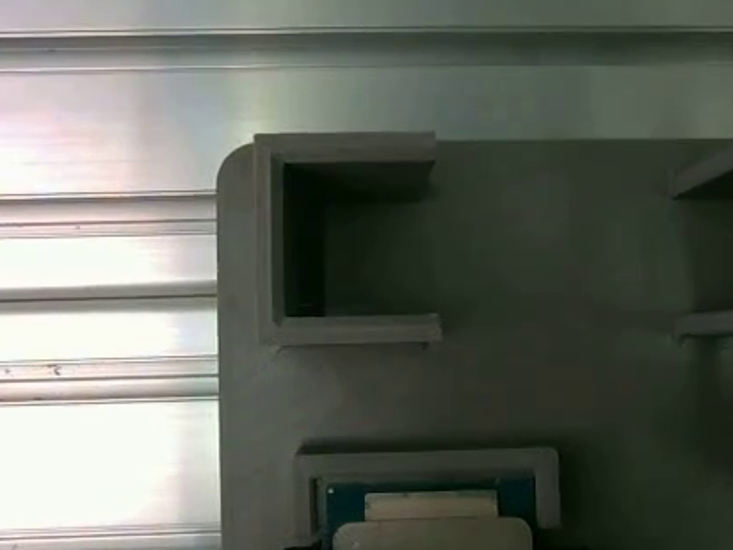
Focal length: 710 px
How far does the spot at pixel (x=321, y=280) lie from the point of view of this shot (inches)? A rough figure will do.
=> Approximately 6 inches.
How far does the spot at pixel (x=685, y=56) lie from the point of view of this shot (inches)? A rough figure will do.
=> Approximately 7 inches.
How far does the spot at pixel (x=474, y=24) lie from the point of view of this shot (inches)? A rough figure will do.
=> Approximately 7 inches.
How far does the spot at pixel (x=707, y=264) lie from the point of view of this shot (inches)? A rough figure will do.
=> Approximately 6 inches.
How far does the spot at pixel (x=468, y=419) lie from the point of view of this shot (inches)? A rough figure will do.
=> Approximately 6 inches.
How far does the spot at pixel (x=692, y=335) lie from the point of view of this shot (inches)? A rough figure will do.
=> Approximately 6 inches.
